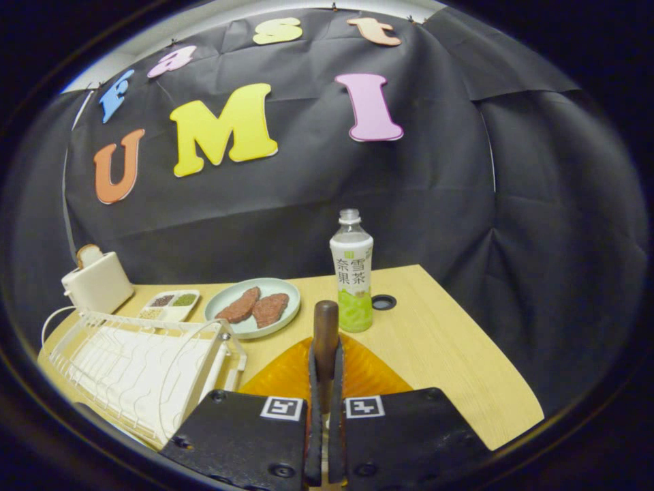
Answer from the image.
From the lens, the spoon seen at x=325, y=331 is about 11.0 centimeters away.
The white sectioned condiment tray seen at x=170, y=305 is at a depth of 42.1 centimeters.
Weighing pixel x=235, y=252 against the green tea bottle seen at x=351, y=273 for camera distance, the nearer is the green tea bottle seen at x=351, y=273.
